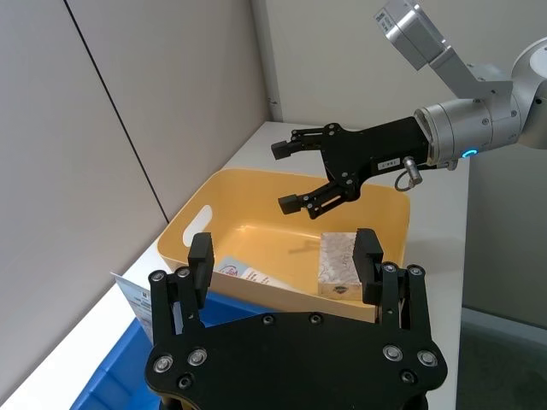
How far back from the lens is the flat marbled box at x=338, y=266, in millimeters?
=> It's roughly 472mm from the lens.
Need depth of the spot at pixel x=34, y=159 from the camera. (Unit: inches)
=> I'd say 16in.
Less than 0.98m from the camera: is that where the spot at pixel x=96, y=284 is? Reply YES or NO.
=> YES
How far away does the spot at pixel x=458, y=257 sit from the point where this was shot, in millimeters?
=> That's 548mm.
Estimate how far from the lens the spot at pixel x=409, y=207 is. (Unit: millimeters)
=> 437mm from the camera.
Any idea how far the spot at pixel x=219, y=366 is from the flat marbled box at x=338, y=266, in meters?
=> Just about 0.39m.
